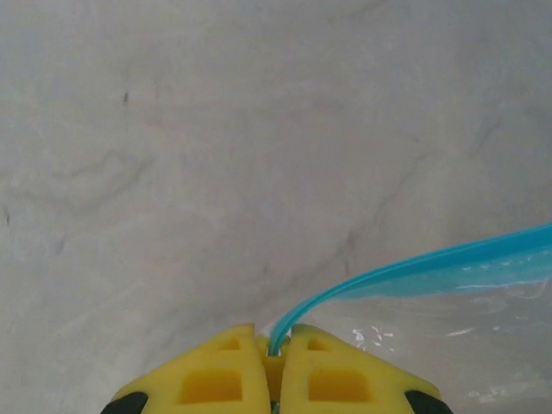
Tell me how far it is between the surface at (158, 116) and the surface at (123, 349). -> about 0.160m
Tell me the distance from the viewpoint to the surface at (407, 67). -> about 0.292m
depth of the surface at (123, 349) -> about 0.254m
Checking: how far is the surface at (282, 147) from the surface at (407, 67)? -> about 0.114m
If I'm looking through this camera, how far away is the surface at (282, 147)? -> about 0.278m
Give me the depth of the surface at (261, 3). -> about 0.291m
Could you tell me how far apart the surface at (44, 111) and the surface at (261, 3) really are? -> about 0.177m
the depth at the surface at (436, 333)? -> about 0.264m
